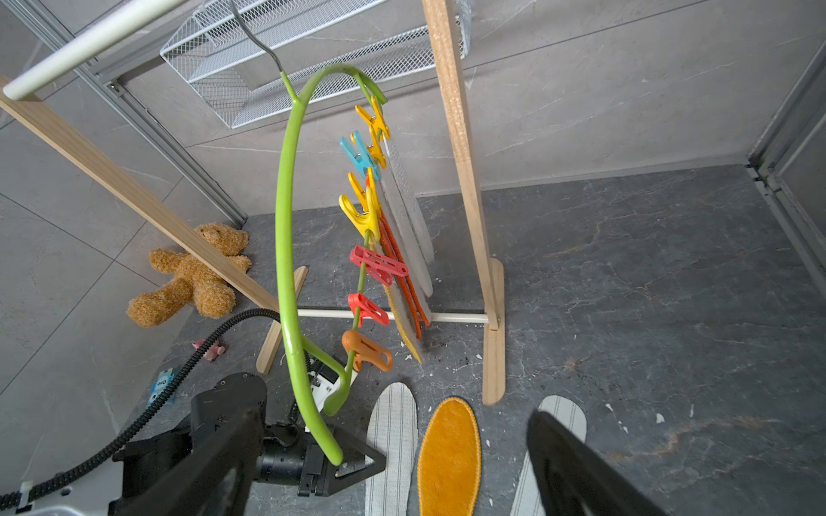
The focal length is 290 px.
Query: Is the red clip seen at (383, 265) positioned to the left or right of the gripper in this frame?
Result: left
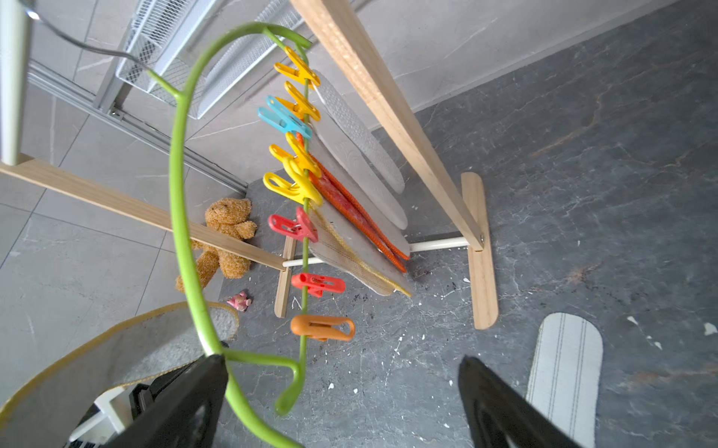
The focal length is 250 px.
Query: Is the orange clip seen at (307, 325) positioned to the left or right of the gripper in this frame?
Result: left
